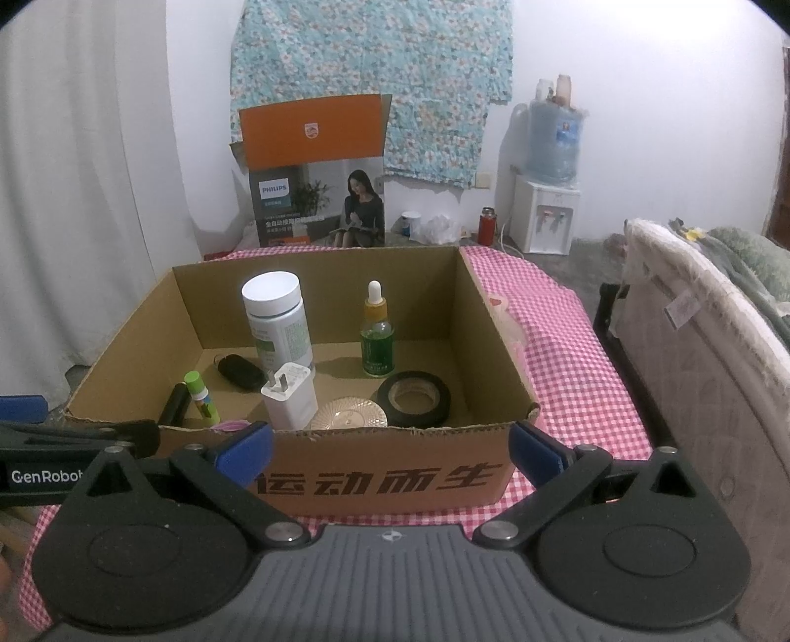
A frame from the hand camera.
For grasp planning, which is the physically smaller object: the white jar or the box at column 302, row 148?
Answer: The white jar
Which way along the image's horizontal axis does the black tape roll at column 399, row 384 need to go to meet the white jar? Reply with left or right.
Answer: Left
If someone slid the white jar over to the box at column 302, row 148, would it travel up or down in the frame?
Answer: Up
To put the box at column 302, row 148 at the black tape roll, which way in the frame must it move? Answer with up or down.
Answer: Down
